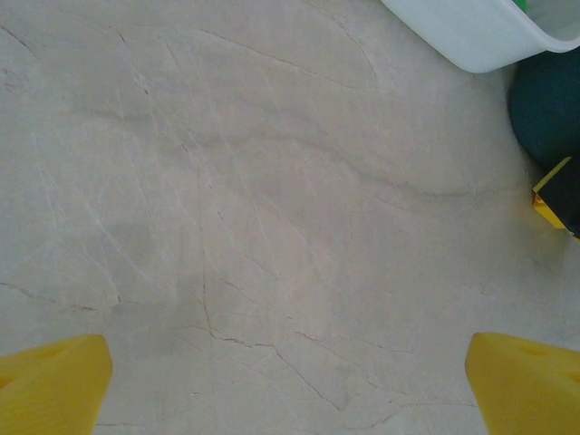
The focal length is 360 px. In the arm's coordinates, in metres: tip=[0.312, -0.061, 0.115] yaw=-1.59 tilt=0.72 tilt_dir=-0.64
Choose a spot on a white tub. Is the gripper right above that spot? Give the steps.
White tub: pixel (471, 36)
Going straight down, the gripper lands at: (199, 309)
Error right in the picture: about 0.162 m
Error up in the picture: about 0.166 m
Picture right, in the arm's axes = (cos(yaw), sin(yaw)) = (cos(-1.59), sin(-1.59)) = (-0.019, -1.000)
Picture up, in the arm's axes = (-sin(yaw), cos(yaw)) = (1.000, -0.019)
Move = error right * picture right + error up * picture up = 0.162 * (-0.019, -1.000) + 0.166 * (1.000, -0.019) = (0.163, -0.165) m
Target = tip + move = (0.312, -0.061) + (0.163, -0.165) = (0.475, -0.226) m
Length of the move = sqrt(0.163^2 + (-0.165)^2) = 0.232 m
Lined up (within 0.02 m)? 0.232 >= 0.02, so no
